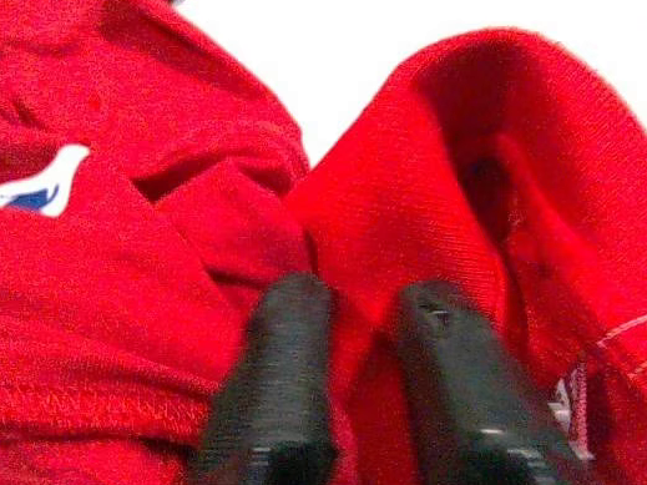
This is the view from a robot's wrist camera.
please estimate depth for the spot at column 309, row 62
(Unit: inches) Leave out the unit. 7.1
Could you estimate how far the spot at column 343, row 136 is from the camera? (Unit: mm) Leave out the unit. 106
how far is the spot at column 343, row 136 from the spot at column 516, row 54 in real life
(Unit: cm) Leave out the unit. 3.6
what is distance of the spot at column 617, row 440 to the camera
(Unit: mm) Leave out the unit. 77
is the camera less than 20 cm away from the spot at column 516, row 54 Yes
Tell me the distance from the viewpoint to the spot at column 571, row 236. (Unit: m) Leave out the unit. 0.088
